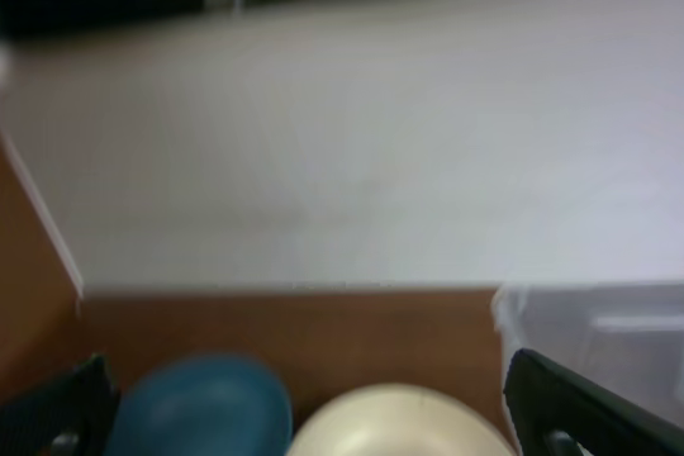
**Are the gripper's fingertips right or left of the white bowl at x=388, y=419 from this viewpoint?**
Left.

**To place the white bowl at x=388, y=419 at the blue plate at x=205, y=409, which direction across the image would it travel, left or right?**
Left.

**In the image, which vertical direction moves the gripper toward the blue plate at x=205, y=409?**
Down.

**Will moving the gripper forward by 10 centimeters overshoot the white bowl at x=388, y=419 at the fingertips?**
No.

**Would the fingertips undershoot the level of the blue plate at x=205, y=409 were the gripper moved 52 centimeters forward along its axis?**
No.

